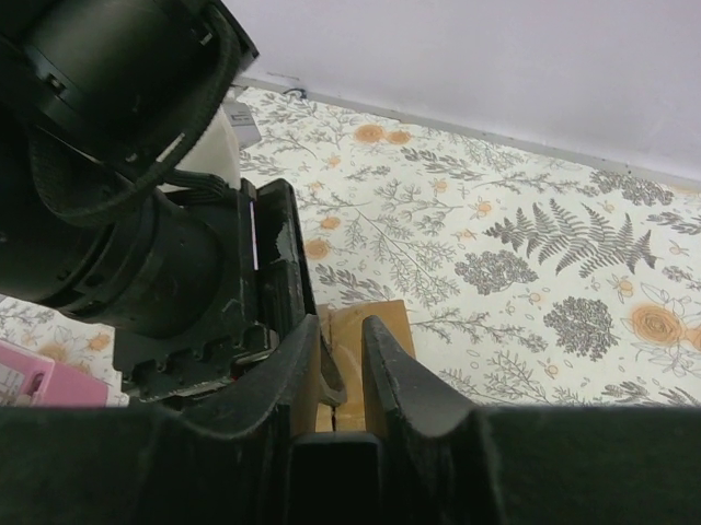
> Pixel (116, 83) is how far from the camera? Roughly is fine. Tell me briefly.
It's about 121 millimetres away.
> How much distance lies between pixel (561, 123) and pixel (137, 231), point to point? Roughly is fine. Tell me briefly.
My estimate is 524 millimetres.
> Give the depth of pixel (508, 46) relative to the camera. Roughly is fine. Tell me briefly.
Roughly 517 millimetres from the viewpoint.
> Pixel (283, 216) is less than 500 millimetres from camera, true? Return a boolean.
True
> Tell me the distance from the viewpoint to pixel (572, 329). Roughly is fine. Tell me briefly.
About 408 millimetres.
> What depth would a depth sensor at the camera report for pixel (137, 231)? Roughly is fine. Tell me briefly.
It's 162 millimetres away.
